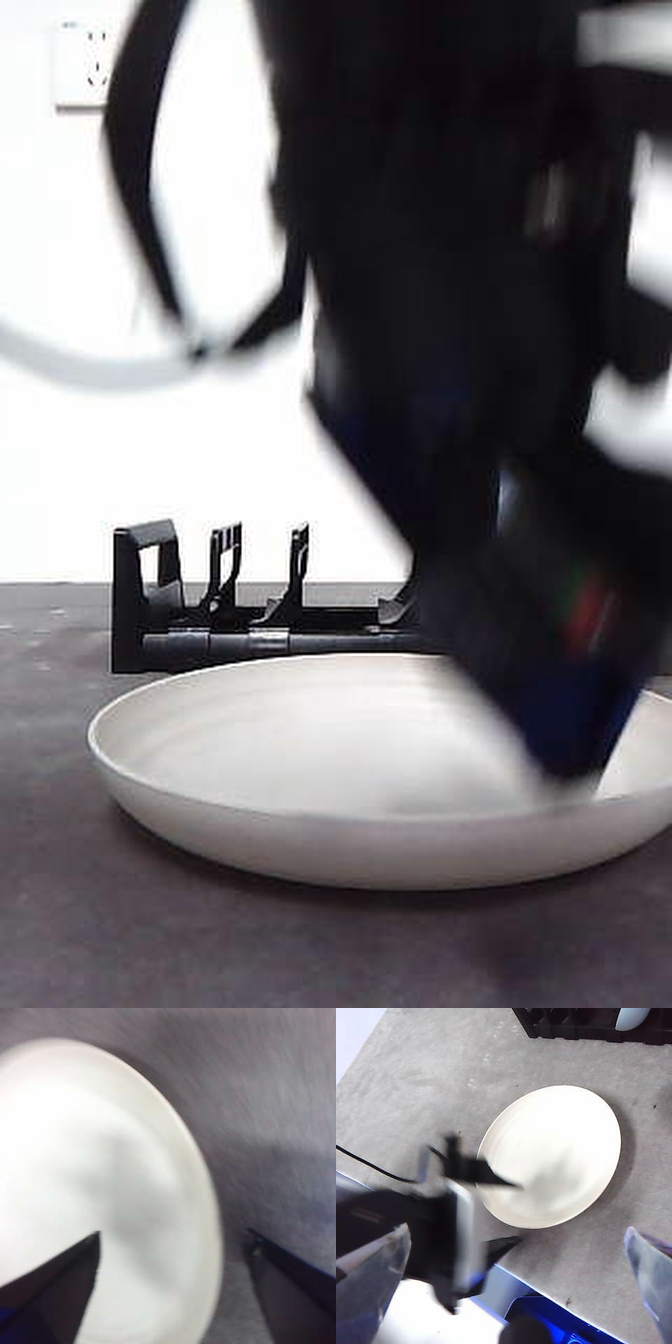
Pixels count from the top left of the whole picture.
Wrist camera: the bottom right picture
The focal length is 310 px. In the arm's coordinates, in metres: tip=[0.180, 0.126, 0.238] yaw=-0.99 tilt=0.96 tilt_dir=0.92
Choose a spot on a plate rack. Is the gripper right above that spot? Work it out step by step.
Plate rack: at (591, 1025)
Where the gripper would land: (617, 1304)
Error right in the picture ≈ 0.024 m, after correcting for the viewing angle (in raw pixels, the point is left of the landing spot)
Error up in the picture ≈ 0.361 m
Picture right, in the arm's axes = (cos(yaw), sin(yaw)) = (cos(-0.99), sin(-0.99)) = (0.549, -0.836)
Picture up, in the arm's axes = (-sin(yaw), cos(yaw)) = (0.836, 0.549)
Move = error right * picture right + error up * picture up = 0.024 * (0.549, -0.836) + 0.361 * (0.836, 0.549) = (0.315, 0.178) m
Goal = tip + move = (0.180, 0.126) + (0.315, 0.178) = (0.495, 0.304) m
Distance to move = sqrt(0.315^2 + 0.178^2) = 0.362 m
Lined up (within 0.02 m)? 0.362 >= 0.02, so no
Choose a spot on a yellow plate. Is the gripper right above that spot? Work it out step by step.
Yellow plate: at (557, 1149)
Where the gripper would land: (617, 1304)
Error right in the picture ≈ -0.049 m
Error up in the picture ≈ 0.196 m
Picture right, in the arm's axes = (cos(yaw), sin(yaw)) = (cos(-0.99), sin(-0.99)) = (0.549, -0.836)
Picture up, in the arm's axes = (-sin(yaw), cos(yaw)) = (0.836, 0.549)
Move = error right * picture right + error up * picture up = -0.049 * (0.549, -0.836) + 0.196 * (0.836, 0.549) = (0.137, 0.149) m
Goal = tip + move = (0.180, 0.126) + (0.137, 0.149) = (0.317, 0.275) m
Distance to move = sqrt(0.137^2 + 0.149^2) = 0.202 m
Lined up (within 0.02 m)? 0.202 >= 0.02, so no
